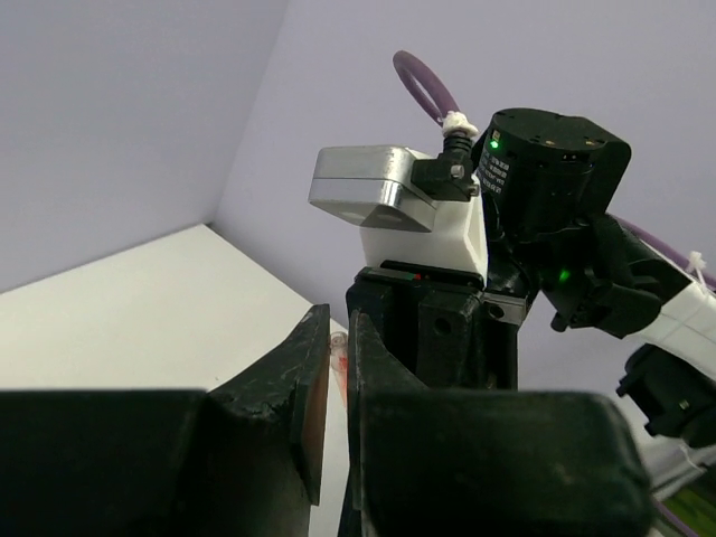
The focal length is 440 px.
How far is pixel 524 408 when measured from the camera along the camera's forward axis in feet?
0.108

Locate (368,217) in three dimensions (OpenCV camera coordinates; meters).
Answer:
(0.004, -0.022, 0.179)

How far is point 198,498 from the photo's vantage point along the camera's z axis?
0.035 m

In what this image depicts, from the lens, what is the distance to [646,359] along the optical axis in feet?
1.468

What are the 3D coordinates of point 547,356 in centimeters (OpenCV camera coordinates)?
(34.6, 15.3, 79.8)

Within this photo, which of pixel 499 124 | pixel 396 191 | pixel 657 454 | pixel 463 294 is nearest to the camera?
pixel 396 191

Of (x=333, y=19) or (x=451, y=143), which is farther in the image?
(x=333, y=19)

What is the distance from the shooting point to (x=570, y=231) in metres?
0.234

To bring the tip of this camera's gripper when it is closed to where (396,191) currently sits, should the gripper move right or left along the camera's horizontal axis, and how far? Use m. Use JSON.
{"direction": "right", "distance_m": 0.020}

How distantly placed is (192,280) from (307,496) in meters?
0.779

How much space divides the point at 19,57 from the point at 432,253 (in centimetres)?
51.4

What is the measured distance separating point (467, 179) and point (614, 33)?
0.605 metres

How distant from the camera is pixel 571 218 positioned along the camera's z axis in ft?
0.742

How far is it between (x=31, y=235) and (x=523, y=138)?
65.1 centimetres

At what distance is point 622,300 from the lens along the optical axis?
0.816 feet

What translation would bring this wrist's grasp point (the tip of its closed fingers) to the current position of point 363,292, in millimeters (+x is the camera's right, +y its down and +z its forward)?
(8, -8, 42)

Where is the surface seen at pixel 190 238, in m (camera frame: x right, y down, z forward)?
(-0.339, -0.068, 0.888)

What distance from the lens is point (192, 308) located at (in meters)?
0.744

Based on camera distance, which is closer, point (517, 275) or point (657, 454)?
point (517, 275)

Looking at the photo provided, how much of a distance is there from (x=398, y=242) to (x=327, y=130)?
672mm

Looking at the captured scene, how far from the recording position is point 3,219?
1.788ft

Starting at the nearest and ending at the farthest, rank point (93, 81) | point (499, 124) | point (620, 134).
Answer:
point (499, 124)
point (93, 81)
point (620, 134)

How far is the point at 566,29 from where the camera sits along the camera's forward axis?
2.008 ft

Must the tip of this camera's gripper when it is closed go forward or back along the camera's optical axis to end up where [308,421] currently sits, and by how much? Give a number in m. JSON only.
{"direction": "back", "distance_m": 0.076}

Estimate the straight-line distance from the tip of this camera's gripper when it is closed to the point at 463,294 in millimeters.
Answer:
56

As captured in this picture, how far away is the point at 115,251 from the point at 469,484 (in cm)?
84.9
